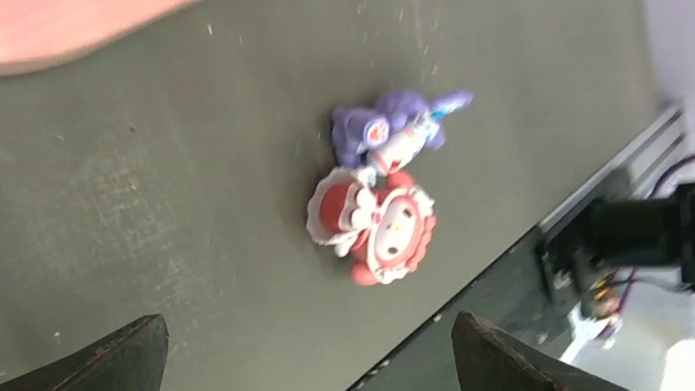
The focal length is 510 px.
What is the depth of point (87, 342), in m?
0.190
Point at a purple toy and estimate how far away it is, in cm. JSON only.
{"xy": [362, 129], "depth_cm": 23.5}
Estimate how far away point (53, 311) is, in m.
0.182
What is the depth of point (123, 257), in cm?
19.8
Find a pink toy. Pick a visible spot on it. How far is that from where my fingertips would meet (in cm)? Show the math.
Where the fingertips would meet: pixel (307, 327), depth ≈ 14.9 cm
Pink toy: pixel (382, 226), depth ≈ 24.3 cm
Forward = object depth - fingertip depth = 24.3 - 14.9 = 9.4 cm
Right of the fingertips ≈ 3.7 cm
Down from the fingertips ≈ -3.7 cm
Total distance = √(forward² + right² + down²) = √(9.4² + 3.7² + (-3.7)²) = 10.8 cm
